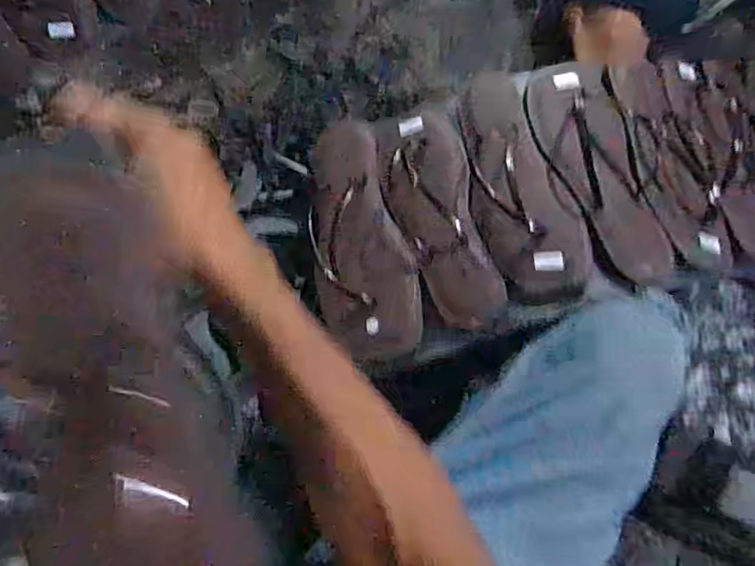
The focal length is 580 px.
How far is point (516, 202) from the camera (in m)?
0.524
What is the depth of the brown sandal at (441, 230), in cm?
55.4
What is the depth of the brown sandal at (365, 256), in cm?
58.3
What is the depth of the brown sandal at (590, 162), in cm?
54.7
